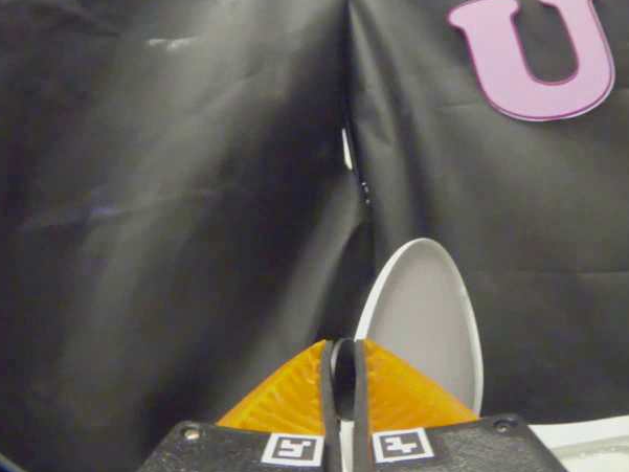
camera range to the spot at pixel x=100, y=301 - 27.3 cm.
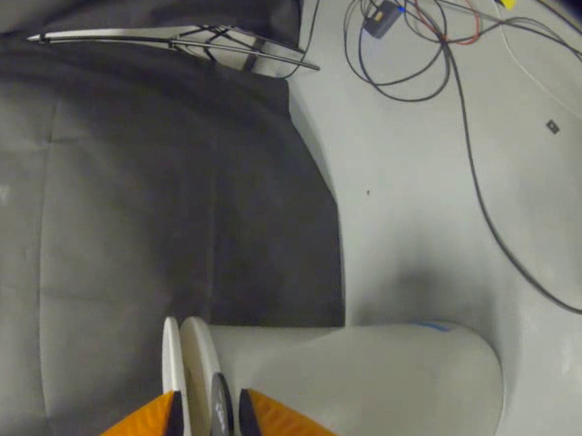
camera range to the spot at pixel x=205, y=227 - 56.8 cm.
